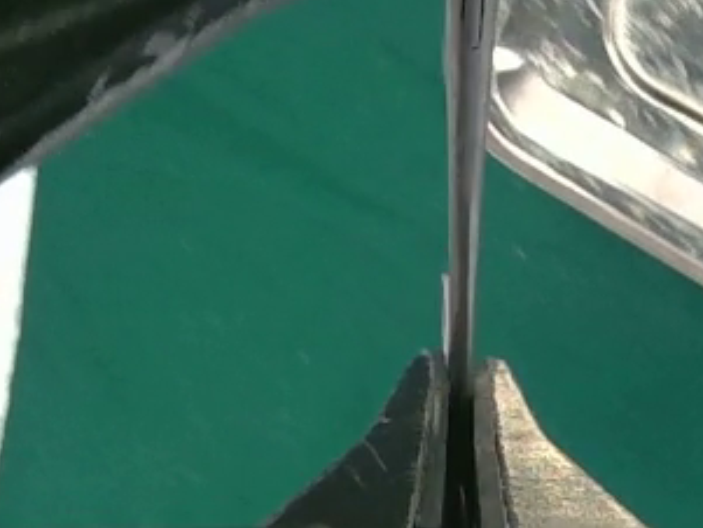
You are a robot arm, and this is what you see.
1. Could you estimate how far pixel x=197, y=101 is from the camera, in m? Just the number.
0.35
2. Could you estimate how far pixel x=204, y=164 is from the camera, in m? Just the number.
0.36
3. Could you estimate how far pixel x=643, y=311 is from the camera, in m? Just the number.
0.26
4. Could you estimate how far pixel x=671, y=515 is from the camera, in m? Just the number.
0.27
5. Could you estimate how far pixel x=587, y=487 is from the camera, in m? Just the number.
0.09
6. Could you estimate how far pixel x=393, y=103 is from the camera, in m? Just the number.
0.30
